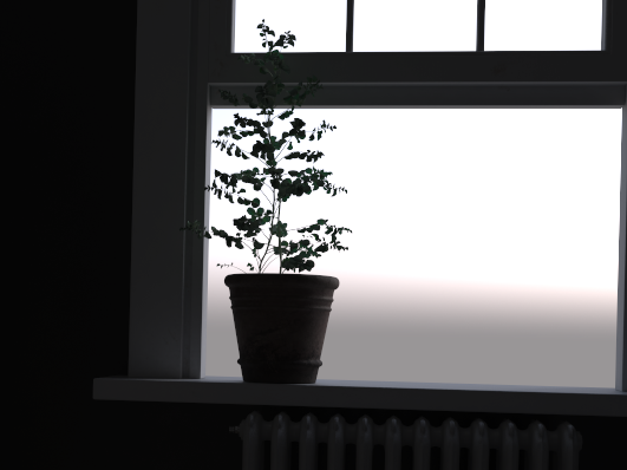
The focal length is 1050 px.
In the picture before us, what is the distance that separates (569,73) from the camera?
3.46m

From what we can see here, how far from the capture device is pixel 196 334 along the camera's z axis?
3.46 meters

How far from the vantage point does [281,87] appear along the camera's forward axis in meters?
3.40

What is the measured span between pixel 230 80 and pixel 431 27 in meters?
0.68

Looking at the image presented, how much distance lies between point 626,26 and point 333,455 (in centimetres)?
165

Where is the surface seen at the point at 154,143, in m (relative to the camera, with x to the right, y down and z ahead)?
(-0.53, -0.30, 3.51)

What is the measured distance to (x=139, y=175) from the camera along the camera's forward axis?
3500 mm

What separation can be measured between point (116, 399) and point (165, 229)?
1.94 ft

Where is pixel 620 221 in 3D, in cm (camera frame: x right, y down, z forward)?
(100, -4, 348)

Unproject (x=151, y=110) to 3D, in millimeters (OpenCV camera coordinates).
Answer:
(-540, -412, 3517)

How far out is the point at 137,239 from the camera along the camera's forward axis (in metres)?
3.48

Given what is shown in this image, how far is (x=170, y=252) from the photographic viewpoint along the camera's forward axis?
3.47m

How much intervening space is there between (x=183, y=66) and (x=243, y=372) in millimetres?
1036

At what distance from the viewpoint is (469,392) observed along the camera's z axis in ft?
10.5

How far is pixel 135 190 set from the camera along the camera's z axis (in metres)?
3.50

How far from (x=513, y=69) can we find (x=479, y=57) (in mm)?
113

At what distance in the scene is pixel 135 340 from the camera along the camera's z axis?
11.3 ft
